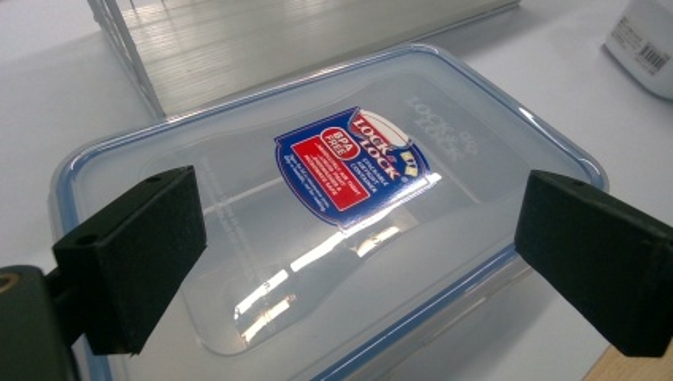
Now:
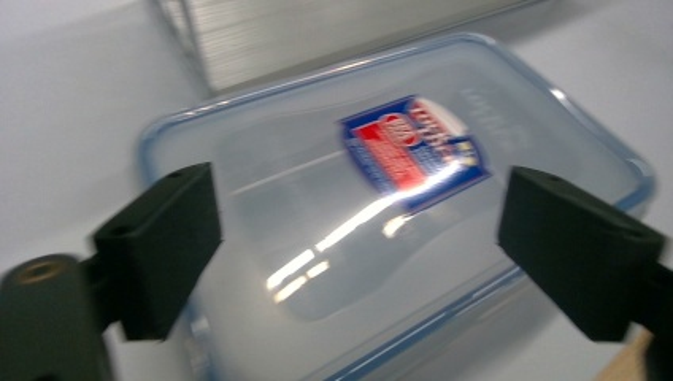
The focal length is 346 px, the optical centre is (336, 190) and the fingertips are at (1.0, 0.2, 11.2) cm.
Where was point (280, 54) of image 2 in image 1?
[237, 76]
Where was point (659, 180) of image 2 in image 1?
[607, 177]
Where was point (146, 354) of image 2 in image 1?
out of view
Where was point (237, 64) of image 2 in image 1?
[192, 88]
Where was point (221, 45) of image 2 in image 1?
[177, 70]
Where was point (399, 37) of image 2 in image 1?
[356, 53]
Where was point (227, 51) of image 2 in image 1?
[183, 76]
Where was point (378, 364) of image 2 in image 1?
out of view
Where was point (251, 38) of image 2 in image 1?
[209, 62]
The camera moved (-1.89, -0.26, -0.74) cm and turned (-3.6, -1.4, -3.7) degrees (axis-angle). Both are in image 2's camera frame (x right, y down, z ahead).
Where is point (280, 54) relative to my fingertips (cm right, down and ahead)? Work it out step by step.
Match in image 1: (237, 76)
Lens distortion: small
Corrected for the turn = (237, 76) rotated by (3.6, 1.4, 3.7) degrees = (252, 46)
Shift in x = 252 - 280 = -28 px
Pixels from centre = 252 - 336 = -84 px
Depth = (focal length * move right - pixels from centre * move ahead) / shift = (346 * (-1.89) - (-84) * (-0.74)) / (-28) = (-653.94 - 62.16) / (-28) = -716.1 / (-28) = 25.6 cm
Right of the camera = (x - centre x) * depth / focal length = (280 - 336) * 25.6 / 346 = -4.1 cm
Down from the camera = (y - centre y) * depth / focal length = (54 - 190) * 25.6 / 346 = -10.1 cm
From the fingertips = (right, down, depth) - fingertips = (-4.1, -10.1, 25.6) - (1.0, 0.2, 11.2) = (-5.1, -10.3, 14.4) cm
Would closing now pinch that exact spot? no
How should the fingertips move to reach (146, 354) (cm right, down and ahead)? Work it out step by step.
Match in image 1: out of view, so can't triangulate
Depth by eye: about 15.2 cm
Right of the camera = (x - centre x) * depth / focal length = (146 - 336) * 15.2 / 346 = -8.3 cm
Down from the camera = (y - centre y) * depth / focal length = (354 - 190) * 15.2 / 346 = 7.2 cm
From the fingertips = (right, down, depth) - fingertips = (-8.3, 7.2, 15.2) - (1.0, 0.2, 11.2) = (-9.3, 7.0, 4.0) cm
Would closing now pinch that exact spot? no
